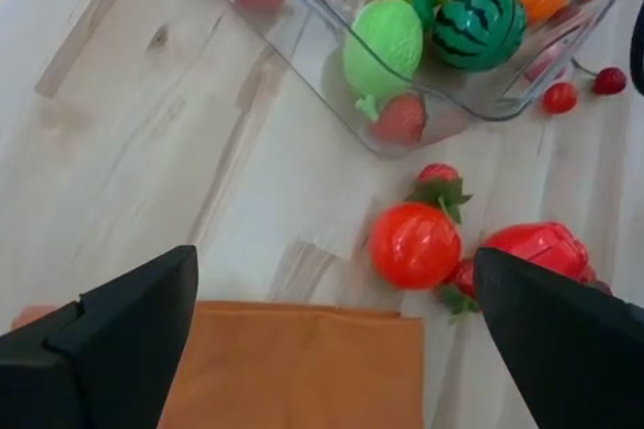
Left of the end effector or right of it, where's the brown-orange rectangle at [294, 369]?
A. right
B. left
B
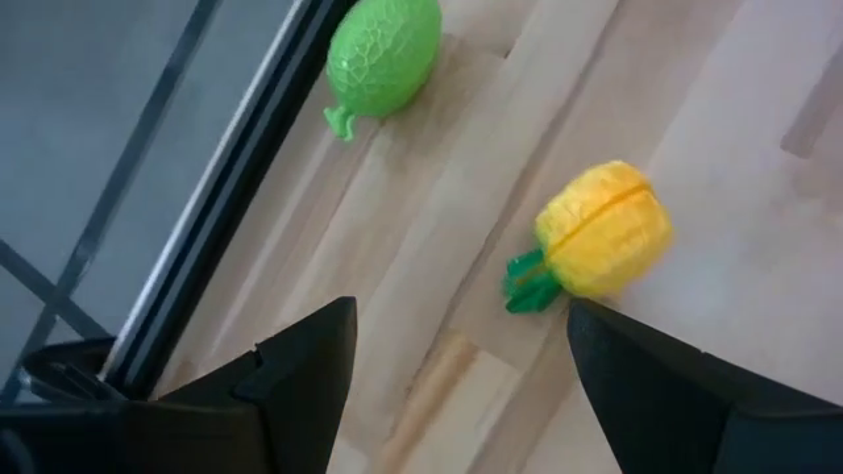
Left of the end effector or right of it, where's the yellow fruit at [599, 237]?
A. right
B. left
A
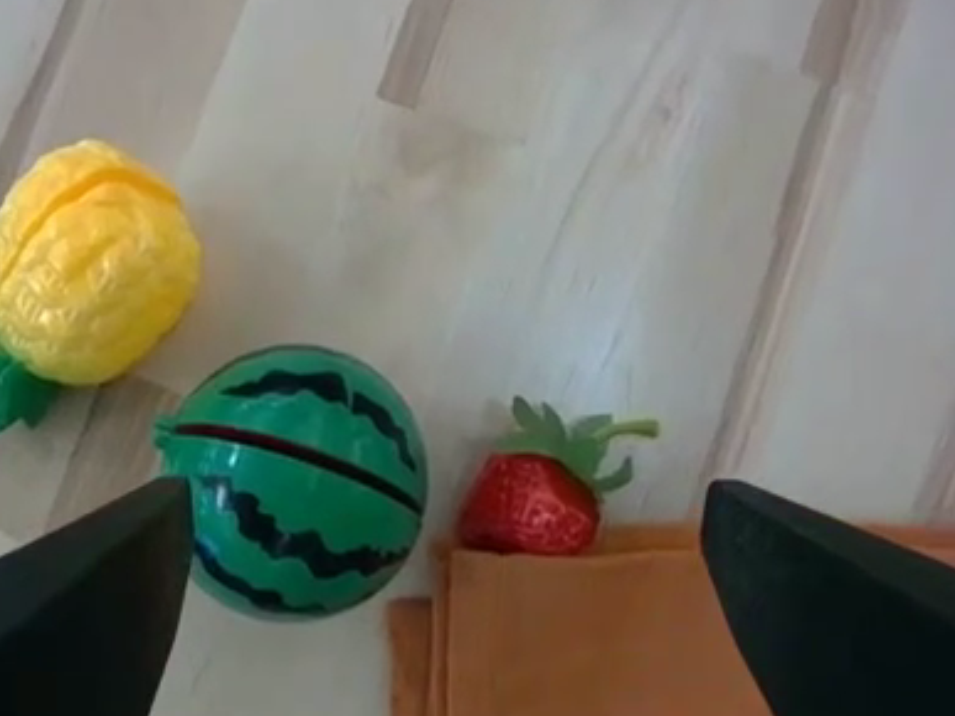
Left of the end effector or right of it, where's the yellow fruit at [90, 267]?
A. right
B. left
B
